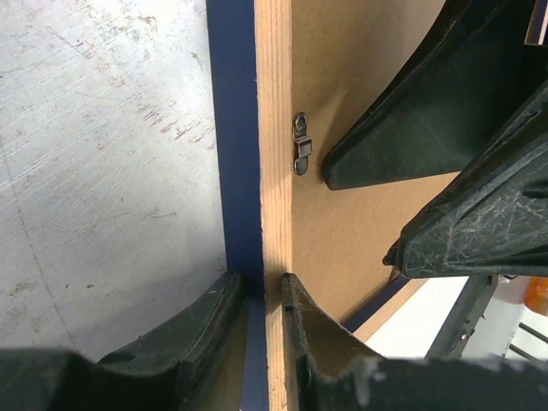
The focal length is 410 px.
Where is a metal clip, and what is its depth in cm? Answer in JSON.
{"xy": [302, 121], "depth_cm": 14.9}
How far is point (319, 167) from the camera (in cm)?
16.6
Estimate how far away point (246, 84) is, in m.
0.116
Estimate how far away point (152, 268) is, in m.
0.128
